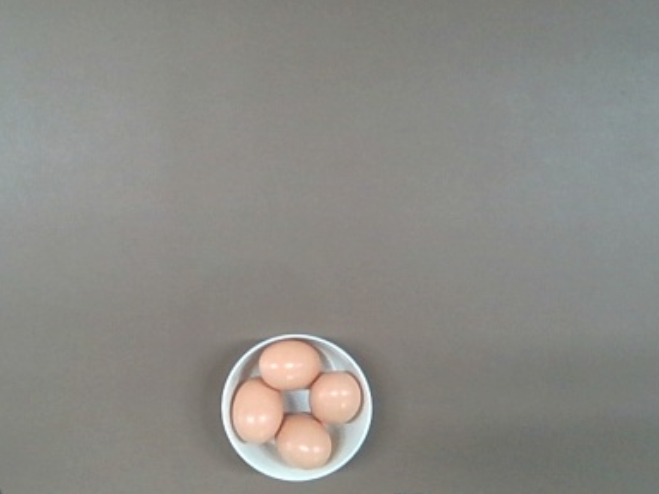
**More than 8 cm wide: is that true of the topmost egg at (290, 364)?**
no

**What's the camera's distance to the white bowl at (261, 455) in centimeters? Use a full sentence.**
Relative to the camera, the white bowl at (261, 455) sits at a depth of 53.8 cm.

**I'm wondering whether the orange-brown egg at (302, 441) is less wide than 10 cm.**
yes

